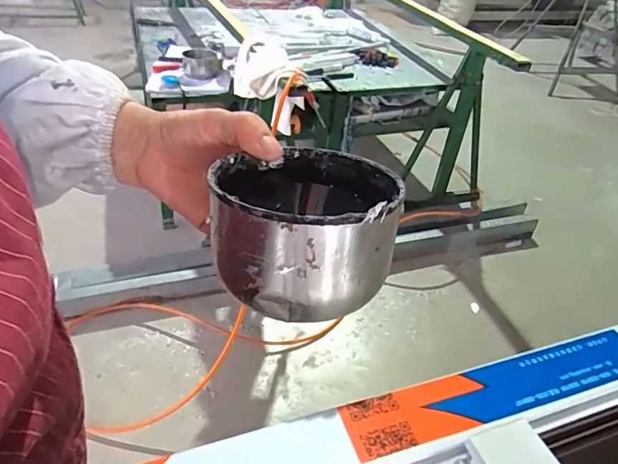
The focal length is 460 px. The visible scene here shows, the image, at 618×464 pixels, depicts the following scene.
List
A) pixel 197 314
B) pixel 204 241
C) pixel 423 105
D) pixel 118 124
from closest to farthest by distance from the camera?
pixel 118 124 < pixel 197 314 < pixel 204 241 < pixel 423 105

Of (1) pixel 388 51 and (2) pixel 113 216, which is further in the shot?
(1) pixel 388 51

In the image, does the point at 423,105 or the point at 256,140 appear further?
the point at 423,105

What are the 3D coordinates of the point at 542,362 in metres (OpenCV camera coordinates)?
(0.108, 0.060, 0.215)

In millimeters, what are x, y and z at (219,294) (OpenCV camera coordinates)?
(-339, 236, 1764)

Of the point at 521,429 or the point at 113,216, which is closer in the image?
the point at 521,429

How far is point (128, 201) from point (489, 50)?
172.0cm

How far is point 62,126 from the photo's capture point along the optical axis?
1.027 feet

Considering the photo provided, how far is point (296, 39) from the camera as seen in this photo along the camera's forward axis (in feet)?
8.583

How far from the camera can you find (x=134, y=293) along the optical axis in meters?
1.703

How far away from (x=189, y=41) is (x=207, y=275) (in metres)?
1.406

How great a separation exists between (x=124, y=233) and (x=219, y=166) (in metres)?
2.064

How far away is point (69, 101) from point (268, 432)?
0.835ft

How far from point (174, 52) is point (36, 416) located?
2.089m

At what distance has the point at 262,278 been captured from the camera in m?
0.219

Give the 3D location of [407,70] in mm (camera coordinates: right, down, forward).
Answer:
(492, -807, 2322)

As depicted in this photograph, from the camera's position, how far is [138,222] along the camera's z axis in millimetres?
2167

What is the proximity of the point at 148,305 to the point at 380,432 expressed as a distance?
5.400ft

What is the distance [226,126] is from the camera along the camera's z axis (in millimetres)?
283

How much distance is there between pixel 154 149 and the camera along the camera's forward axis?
0.313 meters

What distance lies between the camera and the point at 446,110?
7.816 feet

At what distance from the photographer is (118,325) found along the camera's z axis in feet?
5.395

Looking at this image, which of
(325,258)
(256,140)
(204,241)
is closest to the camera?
(325,258)
